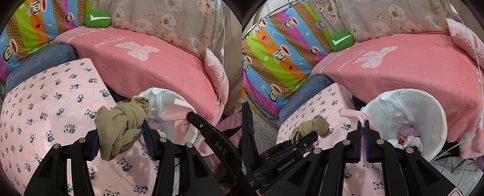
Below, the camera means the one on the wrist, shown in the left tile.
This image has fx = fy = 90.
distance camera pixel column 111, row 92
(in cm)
60.3 cm.

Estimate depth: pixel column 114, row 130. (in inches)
3.5 in.

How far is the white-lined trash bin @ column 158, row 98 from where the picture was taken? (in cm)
35.0 cm.

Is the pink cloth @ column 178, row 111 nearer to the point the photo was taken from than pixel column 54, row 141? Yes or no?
Yes.

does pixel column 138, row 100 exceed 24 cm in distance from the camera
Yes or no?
No.

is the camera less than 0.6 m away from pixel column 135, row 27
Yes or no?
No.

